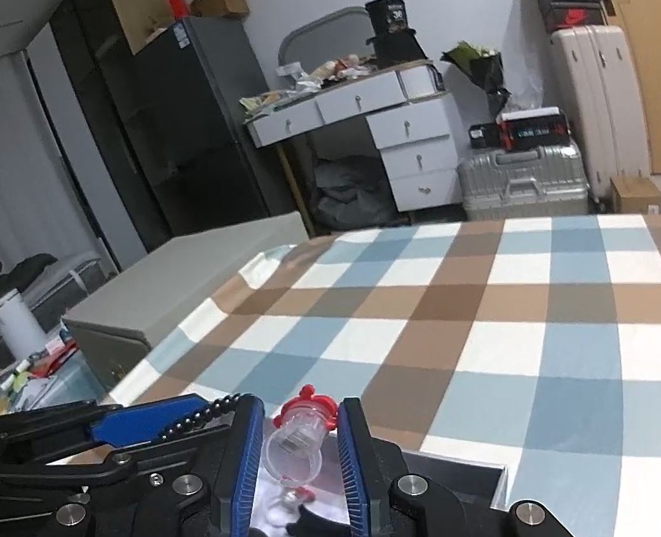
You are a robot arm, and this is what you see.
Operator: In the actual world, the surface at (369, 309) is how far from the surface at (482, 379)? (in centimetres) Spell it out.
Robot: sixteen centimetres
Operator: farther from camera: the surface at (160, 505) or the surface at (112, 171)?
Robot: the surface at (112, 171)
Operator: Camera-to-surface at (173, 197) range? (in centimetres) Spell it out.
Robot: two hundred thirty-nine centimetres
